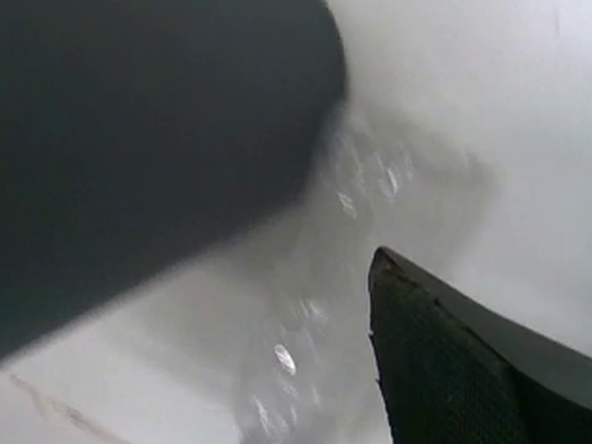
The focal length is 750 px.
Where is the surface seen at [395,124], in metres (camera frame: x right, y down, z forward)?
(0.045, -0.045, 0.349)

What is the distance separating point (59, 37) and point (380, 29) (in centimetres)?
18.3

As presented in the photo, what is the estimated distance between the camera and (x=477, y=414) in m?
0.098

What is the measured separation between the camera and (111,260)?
0.236 metres

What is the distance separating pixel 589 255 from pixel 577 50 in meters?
0.083

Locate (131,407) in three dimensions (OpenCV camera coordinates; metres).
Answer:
(-0.110, 0.123, 0.492)

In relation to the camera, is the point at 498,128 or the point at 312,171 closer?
the point at 498,128

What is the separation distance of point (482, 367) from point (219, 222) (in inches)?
8.38

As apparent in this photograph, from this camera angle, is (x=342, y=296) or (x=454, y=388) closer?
(x=454, y=388)

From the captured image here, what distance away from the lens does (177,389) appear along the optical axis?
46.5 centimetres

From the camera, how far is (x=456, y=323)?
107 mm

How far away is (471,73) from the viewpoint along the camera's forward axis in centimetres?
32.6

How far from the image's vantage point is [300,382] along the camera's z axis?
413 millimetres

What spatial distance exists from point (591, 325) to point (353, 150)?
0.412 ft

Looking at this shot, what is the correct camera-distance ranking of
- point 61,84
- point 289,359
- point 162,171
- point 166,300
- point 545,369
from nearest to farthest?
1. point 545,369
2. point 61,84
3. point 162,171
4. point 289,359
5. point 166,300

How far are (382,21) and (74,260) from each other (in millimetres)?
191

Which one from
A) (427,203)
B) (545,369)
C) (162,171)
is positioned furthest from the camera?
(427,203)

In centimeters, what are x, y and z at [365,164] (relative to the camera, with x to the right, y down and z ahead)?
(3.2, -2.8, 36.2)

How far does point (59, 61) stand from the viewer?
0.194 metres

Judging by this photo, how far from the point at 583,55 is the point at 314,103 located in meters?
0.108

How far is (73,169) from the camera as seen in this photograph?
20.1 cm

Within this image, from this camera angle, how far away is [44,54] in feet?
0.620
